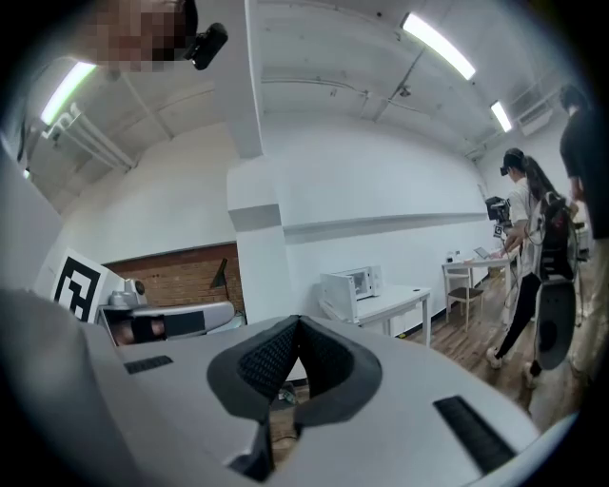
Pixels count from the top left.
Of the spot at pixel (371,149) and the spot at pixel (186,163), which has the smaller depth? the spot at pixel (186,163)
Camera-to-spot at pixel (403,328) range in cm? 143 centimetres
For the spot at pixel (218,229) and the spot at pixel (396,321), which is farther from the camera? the spot at pixel (396,321)
